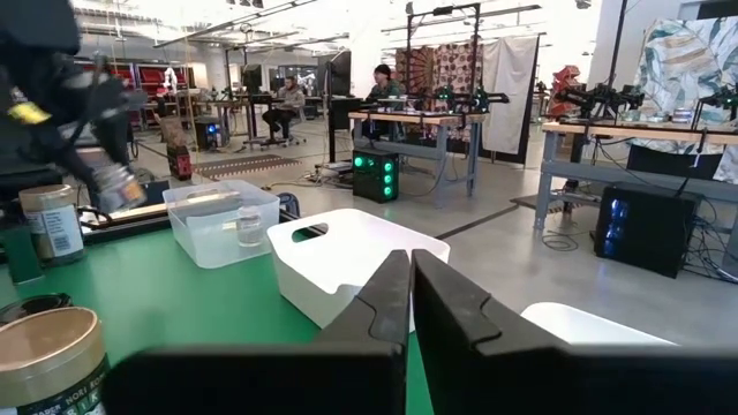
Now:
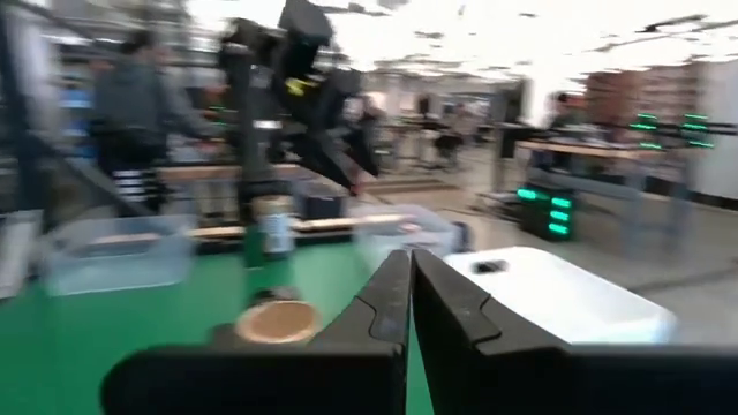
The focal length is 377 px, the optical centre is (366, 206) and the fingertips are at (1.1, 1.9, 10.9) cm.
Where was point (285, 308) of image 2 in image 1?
[39, 321]
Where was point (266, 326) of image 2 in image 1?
[15, 349]
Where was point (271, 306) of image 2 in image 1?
[19, 322]
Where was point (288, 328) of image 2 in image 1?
[50, 344]
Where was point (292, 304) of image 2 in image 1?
[55, 314]
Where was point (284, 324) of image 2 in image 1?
[38, 341]
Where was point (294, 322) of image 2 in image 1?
[62, 334]
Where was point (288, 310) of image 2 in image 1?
[47, 323]
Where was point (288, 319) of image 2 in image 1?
[47, 334]
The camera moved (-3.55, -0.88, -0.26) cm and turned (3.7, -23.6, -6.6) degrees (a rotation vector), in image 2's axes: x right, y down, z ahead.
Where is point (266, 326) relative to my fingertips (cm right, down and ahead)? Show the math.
In image 1: (15, 349)
Lens distortion: small
Corrected for the turn = (15, 349) rotated by (-3.7, 23.6, 6.6) degrees = (218, 316)
Disparity in x = 218 - 266 = -48 px
Pixels from centre = 218 - 366 = -148 px
Depth = (focal length × move right - pixels from centre × move ahead) / disparity = (377 × (-3.55) - (-148) × (-0.26)) / (-48) = (-1338.35 - 38.48) / (-48) = -1376.83 / (-48) = 28.7 cm
Right of the camera = (x - centre x) × depth / focal length = (266 - 366) × 28.7 / 377 = -7.6 cm
Down from the camera = (y - centre y) × depth / focal length = (326 - 206) × 28.7 / 377 = 9.1 cm
From the fingertips = (right, down, depth) - fingertips = (-7.6, 9.1, 28.7) - (1.1, 1.9, 10.9) = (-8.7, 7.2, 17.8) cm
If I closed now, would that point be between the fingertips? no
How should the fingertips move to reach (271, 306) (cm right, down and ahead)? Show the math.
In image 1: (19, 322)
Lens distortion: small
Corrected for the turn = (19, 322) rotated by (-3.7, 23.6, 6.6) degrees = (224, 295)
Disparity in x = 224 - 271 = -47 px
Pixels from centre = 224 - 366 = -142 px
Depth = (focal length × move right - pixels from centre × move ahead) / disparity = (377 × (-3.55) - (-142) × (-0.26)) / (-47) = (-1338.35 - 36.92) / (-47) = -1375.27 / (-47) = 29.3 cm
Right of the camera = (x - centre x) × depth / focal length = (271 - 366) × 29.3 / 377 = -7.4 cm
Down from the camera = (y - centre y) × depth / focal length = (306 - 206) × 29.3 / 377 = 7.8 cm
From the fingertips = (right, down, depth) - fingertips = (-7.4, 7.8, 29.3) - (1.1, 1.9, 10.9) = (-8.5, 5.9, 18.4) cm
If I closed now, would that point be between the fingertips? no
